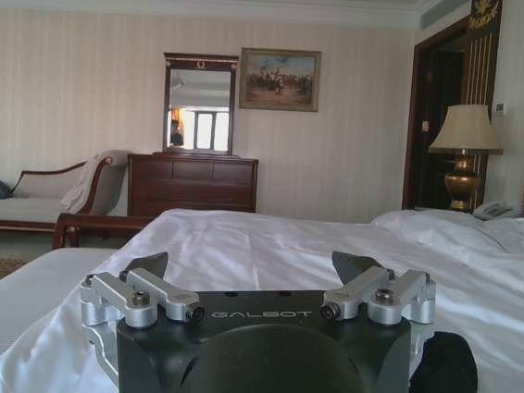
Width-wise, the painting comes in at 0.8 m.
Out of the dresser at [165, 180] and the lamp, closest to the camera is the lamp.
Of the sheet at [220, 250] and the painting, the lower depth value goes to the sheet.
